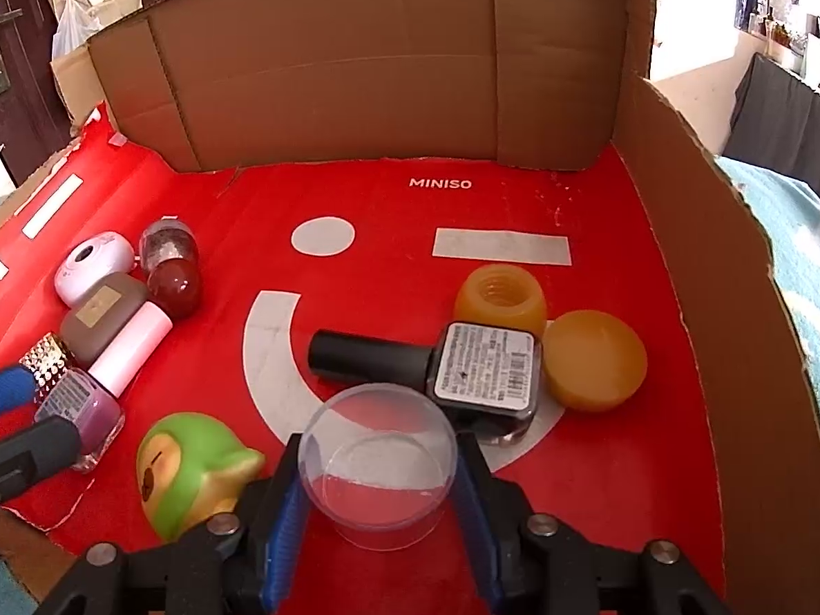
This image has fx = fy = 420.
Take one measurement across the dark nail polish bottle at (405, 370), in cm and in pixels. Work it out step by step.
True size ≈ 7.6 cm
Edges: (308, 355), (539, 391)
Size in the image = √((539 − 308)² + (391 − 355)²) = 234 px
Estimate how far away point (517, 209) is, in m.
0.206
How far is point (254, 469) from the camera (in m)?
0.103
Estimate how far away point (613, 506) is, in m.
0.108
